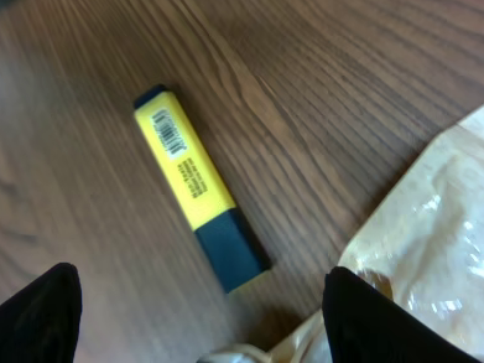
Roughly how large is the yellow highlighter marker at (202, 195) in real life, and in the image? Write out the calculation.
Actual size ≈ 11.1 cm
Opposite edges: (146, 92), (248, 280)
Apparent size = √((248 − 146)² + (280 − 92)²) = 214 px
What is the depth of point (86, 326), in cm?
21.9
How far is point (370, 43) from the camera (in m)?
0.205
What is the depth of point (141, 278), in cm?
21.5
